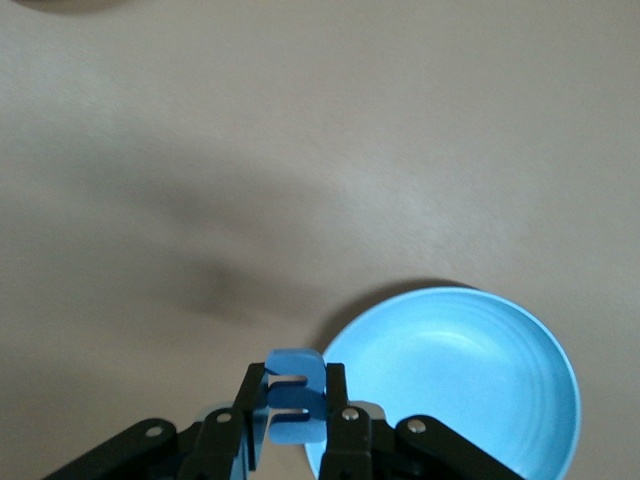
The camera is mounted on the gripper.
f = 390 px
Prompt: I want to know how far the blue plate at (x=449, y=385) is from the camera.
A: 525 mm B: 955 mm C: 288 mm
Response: C

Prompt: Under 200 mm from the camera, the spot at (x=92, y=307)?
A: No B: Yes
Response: A

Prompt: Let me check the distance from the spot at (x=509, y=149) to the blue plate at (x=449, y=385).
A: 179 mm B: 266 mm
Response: A

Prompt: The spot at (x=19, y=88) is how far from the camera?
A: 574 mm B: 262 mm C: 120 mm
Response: B

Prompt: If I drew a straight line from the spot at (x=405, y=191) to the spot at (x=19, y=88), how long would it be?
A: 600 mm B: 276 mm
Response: B

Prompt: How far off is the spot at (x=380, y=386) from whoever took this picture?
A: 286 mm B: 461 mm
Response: A

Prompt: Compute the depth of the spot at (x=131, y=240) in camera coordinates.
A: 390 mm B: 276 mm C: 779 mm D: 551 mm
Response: B

